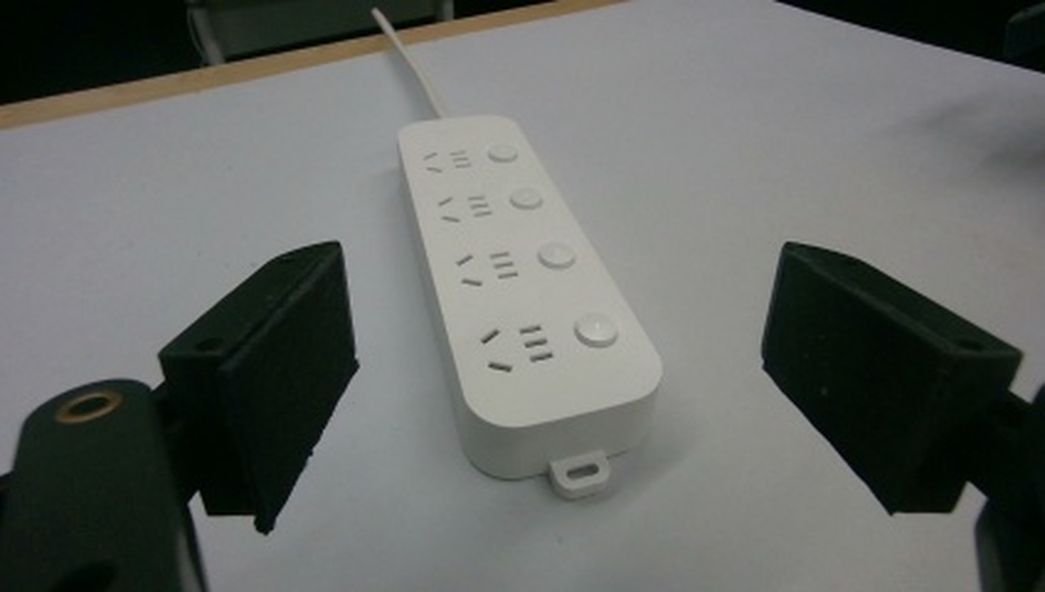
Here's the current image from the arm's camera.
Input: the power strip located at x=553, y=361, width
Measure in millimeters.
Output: 69 mm.
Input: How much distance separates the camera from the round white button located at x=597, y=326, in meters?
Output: 0.187 m.
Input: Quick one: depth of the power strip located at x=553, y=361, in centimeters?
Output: 17.9 cm.
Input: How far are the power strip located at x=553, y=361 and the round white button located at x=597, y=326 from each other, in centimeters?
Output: 2.1 cm.
